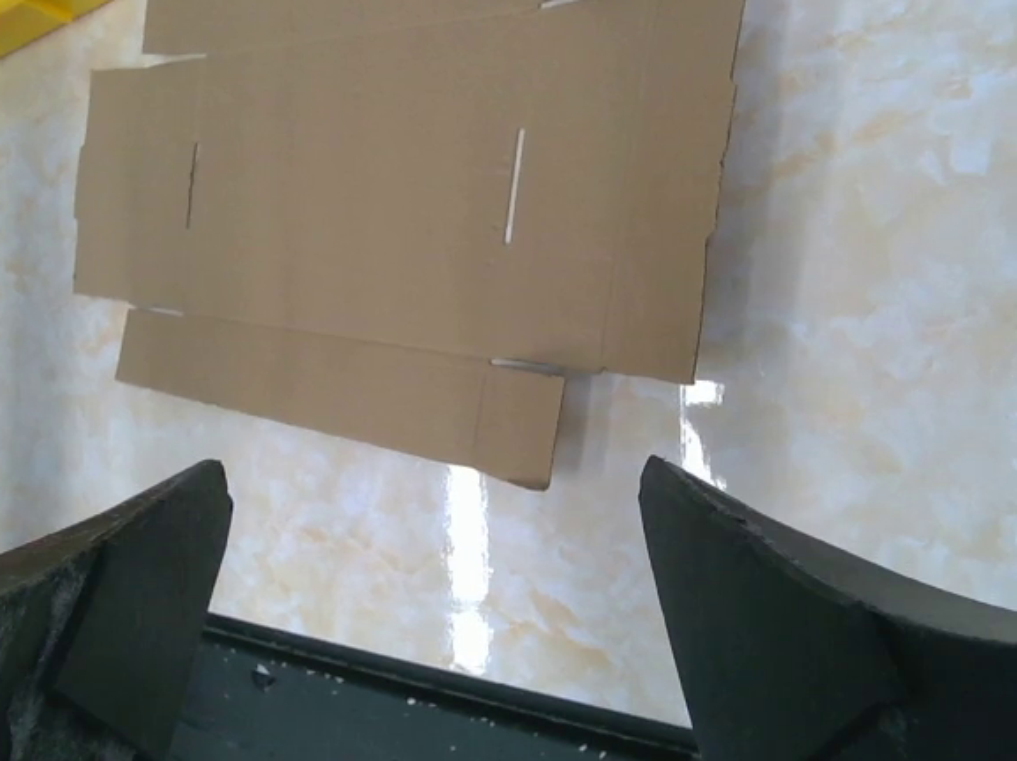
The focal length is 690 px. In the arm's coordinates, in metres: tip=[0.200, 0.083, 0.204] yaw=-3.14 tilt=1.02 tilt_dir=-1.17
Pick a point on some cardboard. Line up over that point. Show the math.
Cardboard: at (411, 166)
Where the gripper would land: (668, 437)
Gap right in the picture ≈ -0.142 m
Gap up in the picture ≈ 0.148 m
Picture right, in the arm's axes = (cos(yaw), sin(yaw)) = (cos(-3.14), sin(-3.14)) = (-1.000, -0.002)
Picture up, in the arm's axes = (-sin(yaw), cos(yaw)) = (0.002, -1.000)
Move = gap right * picture right + gap up * picture up = -0.142 * (-1.000, -0.002) + 0.148 * (0.002, -1.000) = (0.142, -0.148) m
Target = tip + move = (0.200, 0.083) + (0.142, -0.148) = (0.342, -0.065) m
Length of the move = sqrt(0.142^2 + (-0.148)^2) = 0.205 m
Lined up to begin with (within 0.02 m)? 0.205 >= 0.02, so no
